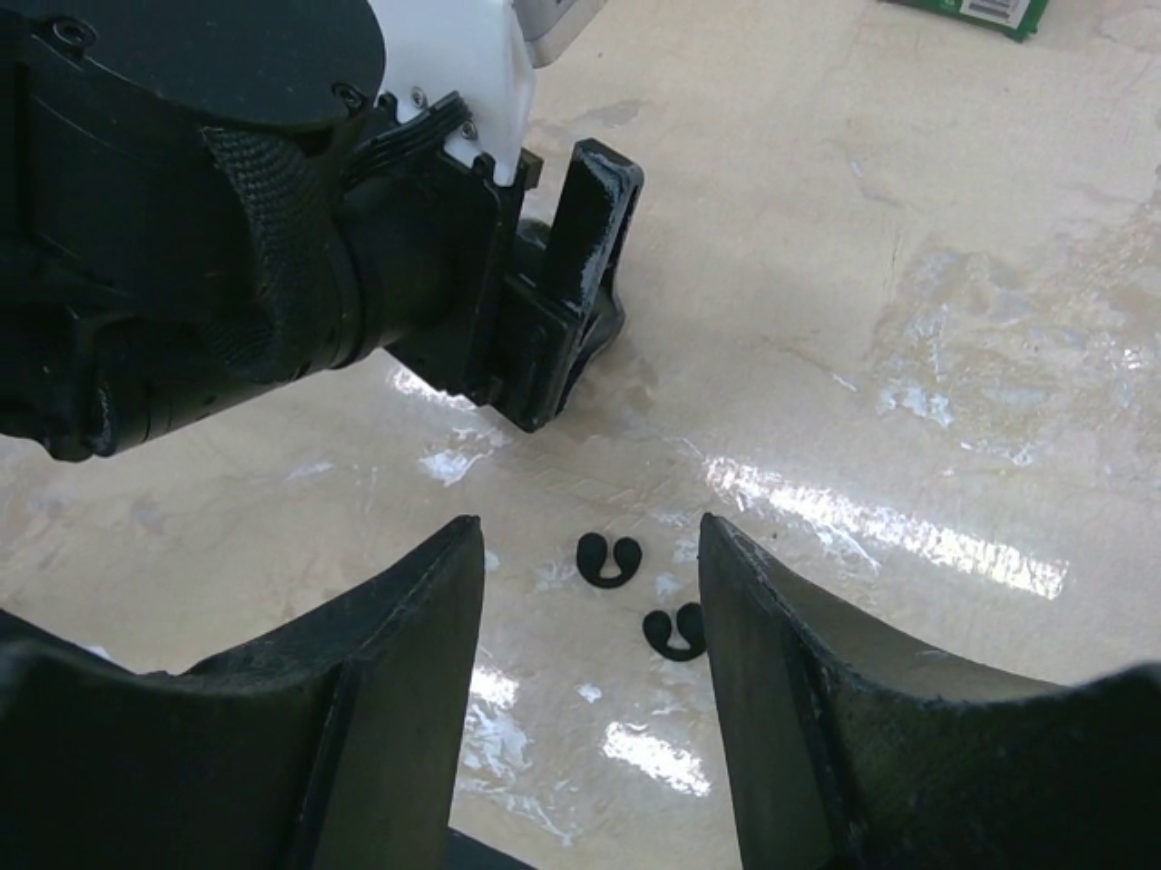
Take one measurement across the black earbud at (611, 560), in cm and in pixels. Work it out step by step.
Real size ≈ 2.6 cm
Endpoints: (577, 560), (641, 560)
Size in pixels = 641 - 577 = 64 px
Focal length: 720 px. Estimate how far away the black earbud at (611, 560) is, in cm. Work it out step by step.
Depth = focal length · real size / size in pixels = 720 · 2.6 / 64 = 29.2 cm
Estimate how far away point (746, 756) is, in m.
0.102
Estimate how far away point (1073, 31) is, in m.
0.308
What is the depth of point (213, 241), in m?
0.127
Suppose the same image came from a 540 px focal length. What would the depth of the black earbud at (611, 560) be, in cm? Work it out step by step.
Depth = focal length · real size / size in pixels = 540 · 2.6 / 64 = 21.9 cm
